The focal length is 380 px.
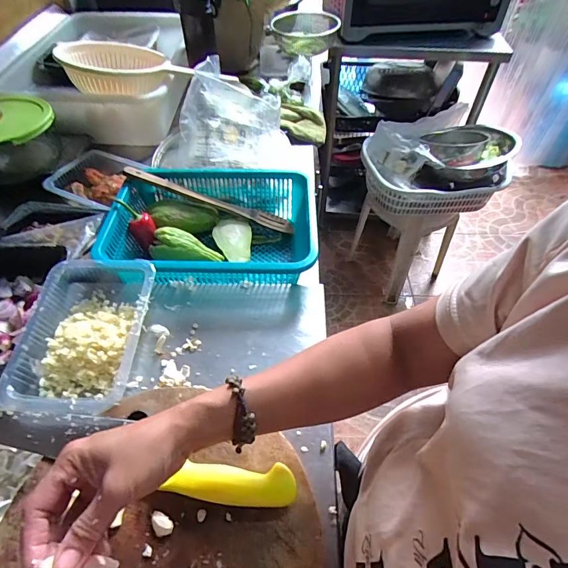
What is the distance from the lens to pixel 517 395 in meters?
0.181

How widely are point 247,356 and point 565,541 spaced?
371 millimetres

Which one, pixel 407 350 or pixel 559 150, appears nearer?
pixel 407 350

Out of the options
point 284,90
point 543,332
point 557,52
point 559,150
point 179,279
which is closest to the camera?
point 543,332

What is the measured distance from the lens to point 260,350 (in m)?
0.490

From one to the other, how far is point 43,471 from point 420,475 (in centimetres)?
36.1

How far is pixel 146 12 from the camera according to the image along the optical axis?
2.915 ft

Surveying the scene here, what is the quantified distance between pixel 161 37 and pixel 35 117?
0.515 meters

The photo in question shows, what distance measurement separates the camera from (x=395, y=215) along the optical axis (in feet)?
4.181

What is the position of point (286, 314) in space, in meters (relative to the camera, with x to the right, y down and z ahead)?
(0.004, 0.043, 0.527)

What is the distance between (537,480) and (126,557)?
0.346 metres

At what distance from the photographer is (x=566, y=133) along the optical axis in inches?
76.77

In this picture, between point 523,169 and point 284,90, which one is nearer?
point 284,90

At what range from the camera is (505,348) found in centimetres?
20.7

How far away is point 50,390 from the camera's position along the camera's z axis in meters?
0.452

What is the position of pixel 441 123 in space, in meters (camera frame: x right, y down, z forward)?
(0.554, -0.566, 1.332)

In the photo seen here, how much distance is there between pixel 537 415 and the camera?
0.170 m

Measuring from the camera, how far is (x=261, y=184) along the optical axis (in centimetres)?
66.3

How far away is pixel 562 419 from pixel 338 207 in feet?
5.571

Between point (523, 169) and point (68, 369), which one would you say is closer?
point (68, 369)

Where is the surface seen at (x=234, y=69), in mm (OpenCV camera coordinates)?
(-127, -552, 975)

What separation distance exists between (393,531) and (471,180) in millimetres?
1186

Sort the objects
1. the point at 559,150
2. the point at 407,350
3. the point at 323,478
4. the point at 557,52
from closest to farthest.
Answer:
the point at 407,350
the point at 323,478
the point at 557,52
the point at 559,150
